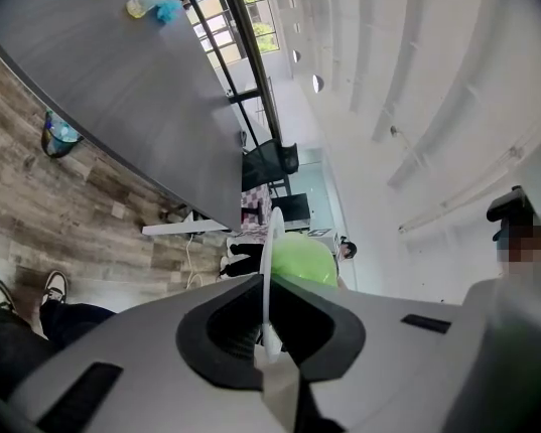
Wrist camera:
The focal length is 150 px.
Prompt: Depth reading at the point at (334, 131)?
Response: 13.1 ft

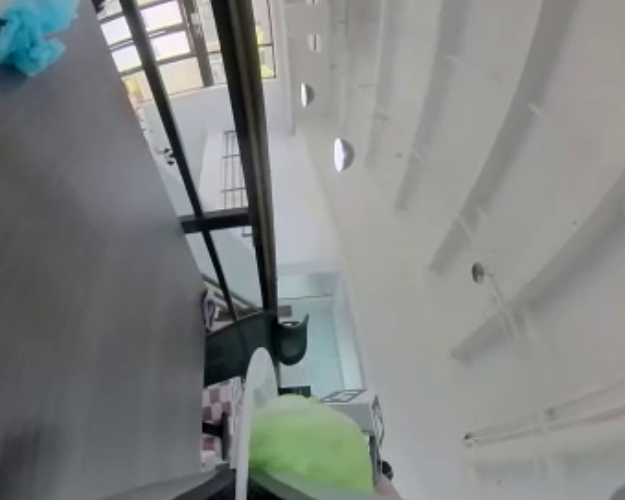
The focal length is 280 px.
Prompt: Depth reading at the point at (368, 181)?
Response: 16.8 ft

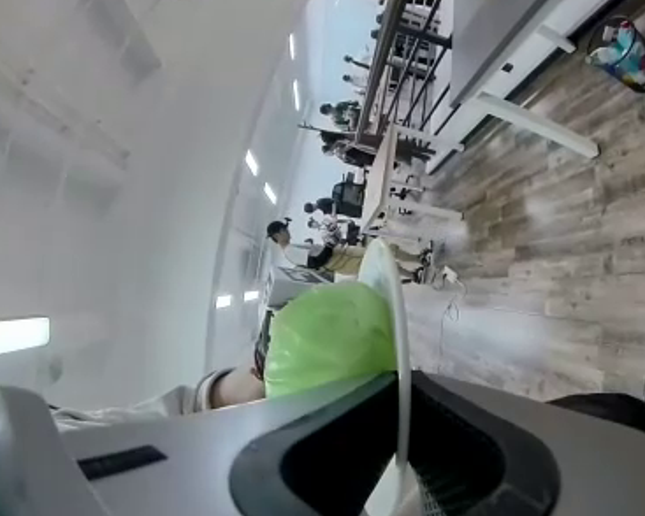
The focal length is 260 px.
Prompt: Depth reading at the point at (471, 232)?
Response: 5.9 ft

